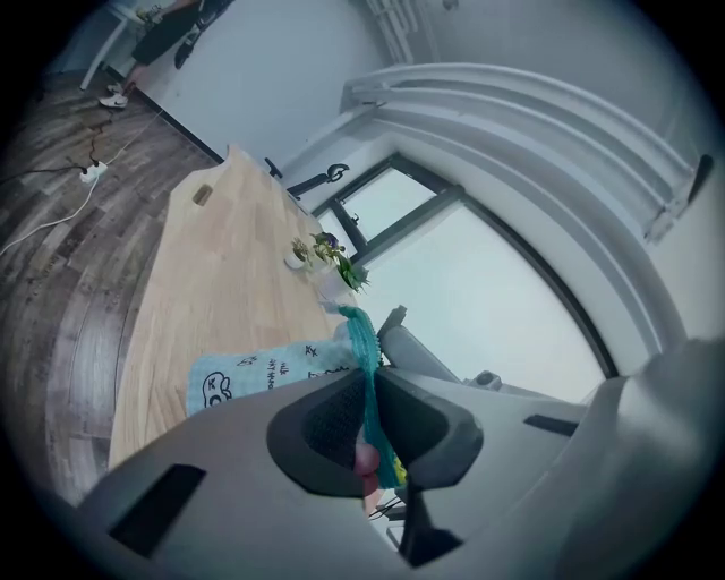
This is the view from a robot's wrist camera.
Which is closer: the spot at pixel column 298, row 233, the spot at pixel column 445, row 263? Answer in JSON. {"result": "spot at pixel column 298, row 233"}
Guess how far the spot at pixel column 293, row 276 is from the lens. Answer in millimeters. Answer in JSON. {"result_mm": 475}
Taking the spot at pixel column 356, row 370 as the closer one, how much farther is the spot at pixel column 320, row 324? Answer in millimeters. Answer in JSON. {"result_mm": 347}
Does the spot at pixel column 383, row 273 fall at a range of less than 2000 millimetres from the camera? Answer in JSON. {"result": true}
